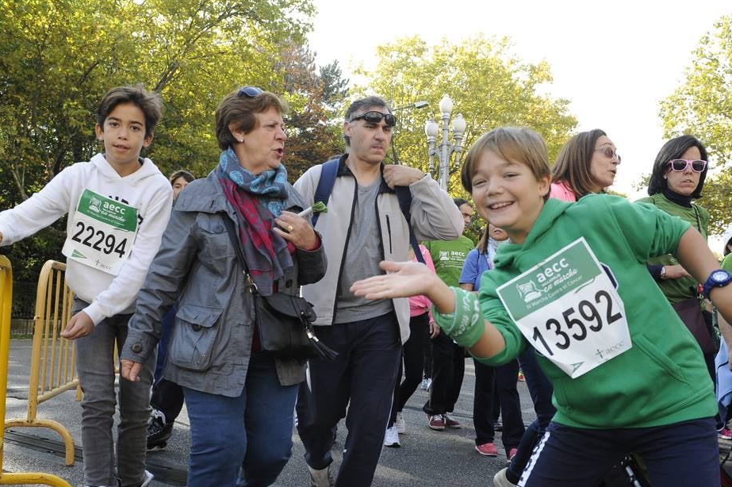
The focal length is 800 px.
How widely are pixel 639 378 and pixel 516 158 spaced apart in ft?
2.61

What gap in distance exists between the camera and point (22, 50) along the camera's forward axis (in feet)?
67.0

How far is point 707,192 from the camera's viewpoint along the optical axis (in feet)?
97.4

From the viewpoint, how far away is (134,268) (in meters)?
3.66

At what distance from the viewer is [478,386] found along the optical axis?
6.24 m

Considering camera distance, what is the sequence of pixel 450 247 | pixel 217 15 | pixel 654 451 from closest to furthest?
pixel 654 451
pixel 450 247
pixel 217 15

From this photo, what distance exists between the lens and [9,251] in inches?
908

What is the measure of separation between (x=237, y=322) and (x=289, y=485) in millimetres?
2168

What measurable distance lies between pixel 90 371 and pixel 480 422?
3487 millimetres

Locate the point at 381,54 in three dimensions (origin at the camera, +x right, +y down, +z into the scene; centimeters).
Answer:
(76, -877, 3752)

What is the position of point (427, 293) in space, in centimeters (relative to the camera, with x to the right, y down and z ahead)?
(18, 14, 225)

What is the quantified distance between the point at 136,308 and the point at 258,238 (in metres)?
0.56

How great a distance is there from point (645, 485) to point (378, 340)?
5.14ft

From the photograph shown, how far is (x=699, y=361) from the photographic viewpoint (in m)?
2.46

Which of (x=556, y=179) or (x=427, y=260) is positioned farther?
(x=427, y=260)

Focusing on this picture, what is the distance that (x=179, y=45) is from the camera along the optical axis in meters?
24.8

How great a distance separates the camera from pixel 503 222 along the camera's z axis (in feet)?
8.52

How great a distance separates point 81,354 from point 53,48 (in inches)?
751

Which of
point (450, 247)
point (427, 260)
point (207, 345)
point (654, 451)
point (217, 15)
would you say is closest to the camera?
point (654, 451)

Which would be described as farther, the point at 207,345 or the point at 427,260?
the point at 427,260

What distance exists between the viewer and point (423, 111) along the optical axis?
118ft

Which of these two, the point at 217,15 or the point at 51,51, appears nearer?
the point at 51,51

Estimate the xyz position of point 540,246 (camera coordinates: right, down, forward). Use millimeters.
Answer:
(565, 9, 2566)
